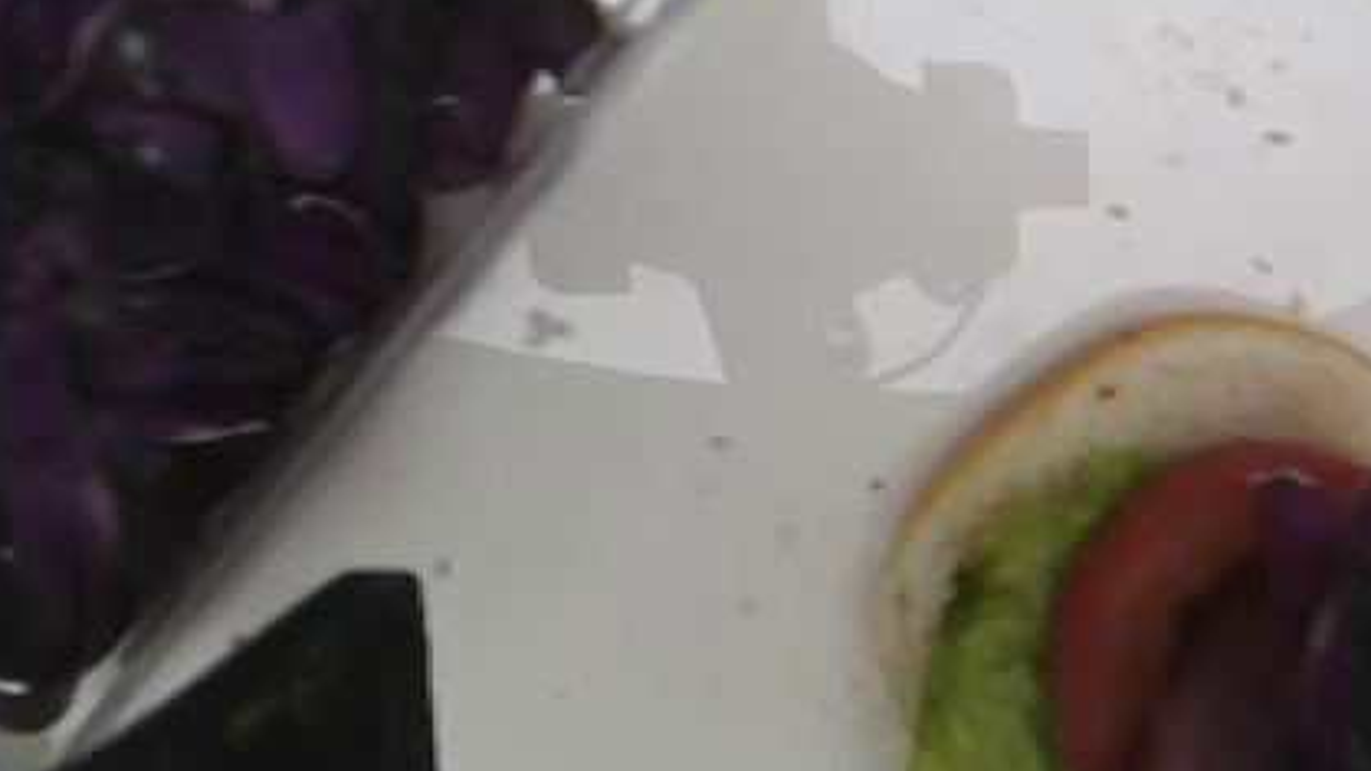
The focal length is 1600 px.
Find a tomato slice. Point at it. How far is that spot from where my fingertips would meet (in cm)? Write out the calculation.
Where the fingertips would meet: pixel (894, 679), depth ≈ 12.1 cm
Tomato slice: pixel (1182, 529), depth ≈ 20.8 cm
Ahead = object depth − fingertip depth = 20.8 − 12.1 = 8.7 cm
Right of the fingertips ≈ 3.8 cm
Down from the fingertips ≈ 0.1 cm
Straight-line distance = √(ahead² + right² + down²) = √(8.7² + 3.8² + 0.1²) = 9.5 cm
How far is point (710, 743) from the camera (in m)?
0.239
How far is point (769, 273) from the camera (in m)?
0.223
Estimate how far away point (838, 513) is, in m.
0.232
